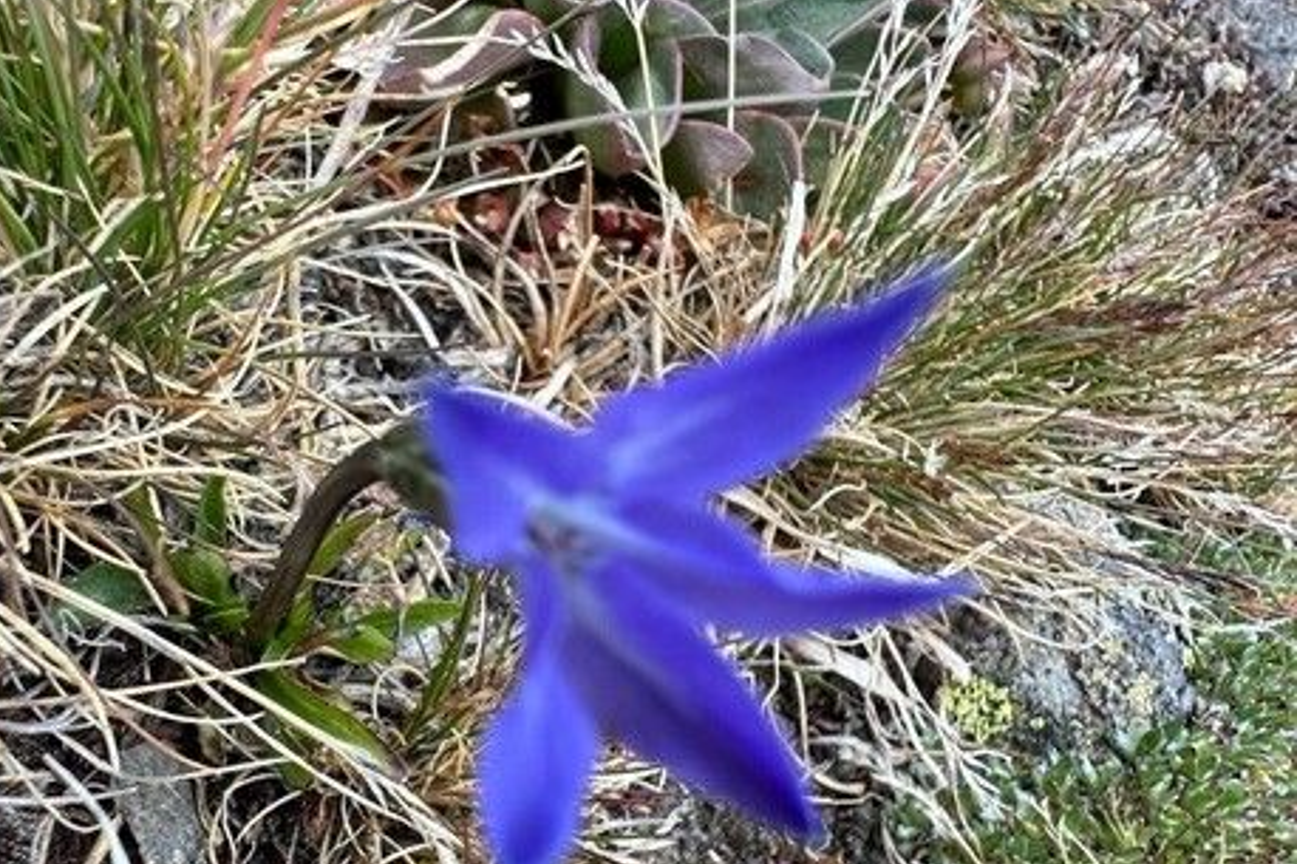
depth at the flower petal @ x=768, y=582: 4.7 inches.
greater camera distance (the blue star-shaped flower @ x=658, y=573, point x=281, y=375): Point x=281, y=375.
proximity winner the green stem @ x=329, y=502 vs point x=715, y=842: The green stem @ x=329, y=502.
